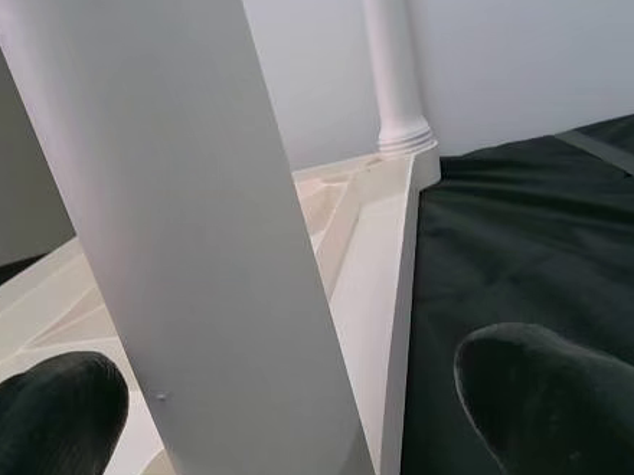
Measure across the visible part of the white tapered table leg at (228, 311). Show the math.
True size ~ 3.3 cm
Edge pixels: (127, 348), (319, 279)
Size in the image = sqrt((319 - 127)**2 + (348 - 279)**2) = 204 px
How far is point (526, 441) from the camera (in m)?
0.083
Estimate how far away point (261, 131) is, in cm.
8.8
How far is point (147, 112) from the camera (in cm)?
8.0
